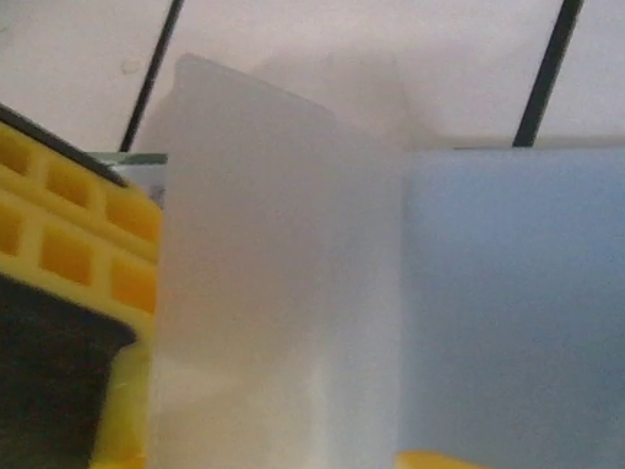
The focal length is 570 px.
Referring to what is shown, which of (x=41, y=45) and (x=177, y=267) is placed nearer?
(x=177, y=267)

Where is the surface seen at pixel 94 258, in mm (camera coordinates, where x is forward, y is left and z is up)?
(81, 32, -3)

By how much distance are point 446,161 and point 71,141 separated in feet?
0.352

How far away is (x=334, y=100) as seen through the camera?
0.141 metres

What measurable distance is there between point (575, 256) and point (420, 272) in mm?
30

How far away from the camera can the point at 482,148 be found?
0.128 metres

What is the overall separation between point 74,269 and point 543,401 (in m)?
0.090

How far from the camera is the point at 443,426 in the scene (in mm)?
116

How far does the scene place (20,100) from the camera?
0.175m

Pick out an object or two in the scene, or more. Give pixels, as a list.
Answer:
- frosted card (266, 355)

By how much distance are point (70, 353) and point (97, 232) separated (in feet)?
0.085

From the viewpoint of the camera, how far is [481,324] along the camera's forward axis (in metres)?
0.119

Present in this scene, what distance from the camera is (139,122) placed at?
6.25 inches

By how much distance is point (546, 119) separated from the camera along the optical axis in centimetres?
12.5

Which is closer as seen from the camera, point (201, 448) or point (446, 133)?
point (201, 448)

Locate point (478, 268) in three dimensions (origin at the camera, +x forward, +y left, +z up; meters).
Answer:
(0.121, -0.034, -0.007)

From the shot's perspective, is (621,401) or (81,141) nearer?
(621,401)

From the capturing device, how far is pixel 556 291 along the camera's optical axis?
0.382 feet
